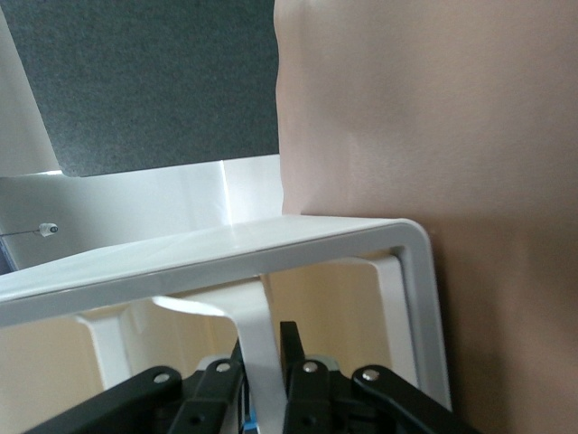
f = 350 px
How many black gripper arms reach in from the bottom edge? Two black gripper arms reach in from the bottom.
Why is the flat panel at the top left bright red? It isn't red; it's dark grey.
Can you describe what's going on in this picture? A robot gripper is close to a white, grey-edged frame with a cream-coloured interior and curved white pieces inside. A plain pinkish-tan surface fills the right side, and a dark panel sits above a shiny pale surface at the upper left.
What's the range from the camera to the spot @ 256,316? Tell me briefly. That's 13.1cm.
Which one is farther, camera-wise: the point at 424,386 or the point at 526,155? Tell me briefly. Farther: the point at 424,386
